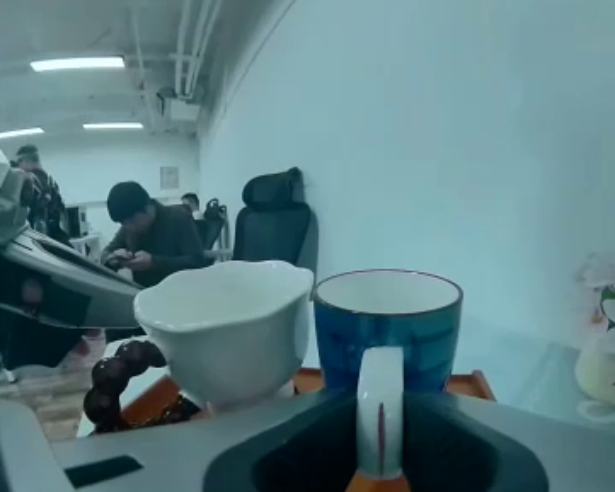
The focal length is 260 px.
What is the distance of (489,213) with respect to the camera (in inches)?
14.41

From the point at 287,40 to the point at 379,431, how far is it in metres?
1.602

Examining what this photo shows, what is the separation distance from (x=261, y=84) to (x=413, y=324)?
6.001 ft

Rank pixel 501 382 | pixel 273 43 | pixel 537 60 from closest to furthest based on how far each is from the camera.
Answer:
1. pixel 501 382
2. pixel 537 60
3. pixel 273 43

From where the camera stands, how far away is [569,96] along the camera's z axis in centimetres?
22.2

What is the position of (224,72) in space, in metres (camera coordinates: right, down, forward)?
(-1.038, -1.953, 2.753)

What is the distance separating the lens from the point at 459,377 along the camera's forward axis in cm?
15.7

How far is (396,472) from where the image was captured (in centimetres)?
7.9

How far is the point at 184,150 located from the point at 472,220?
570.4 cm

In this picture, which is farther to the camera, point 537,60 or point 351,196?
point 351,196

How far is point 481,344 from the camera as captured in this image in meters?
0.310

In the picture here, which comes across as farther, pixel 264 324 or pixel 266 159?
pixel 266 159

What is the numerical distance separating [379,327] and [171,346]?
0.325 ft

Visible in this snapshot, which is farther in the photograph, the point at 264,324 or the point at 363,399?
the point at 264,324

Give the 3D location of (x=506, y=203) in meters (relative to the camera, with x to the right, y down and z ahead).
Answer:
(0.319, -0.078, 0.337)

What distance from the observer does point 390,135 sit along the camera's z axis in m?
0.579

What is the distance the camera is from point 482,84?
35.2cm

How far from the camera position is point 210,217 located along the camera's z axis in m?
2.576

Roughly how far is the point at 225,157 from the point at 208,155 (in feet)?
4.054

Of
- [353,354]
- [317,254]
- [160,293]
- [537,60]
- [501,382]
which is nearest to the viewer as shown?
[353,354]

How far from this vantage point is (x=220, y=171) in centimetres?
274.3

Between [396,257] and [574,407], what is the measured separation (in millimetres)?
474

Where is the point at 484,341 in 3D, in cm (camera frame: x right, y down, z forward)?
(26.7, 14.9, 31.7)
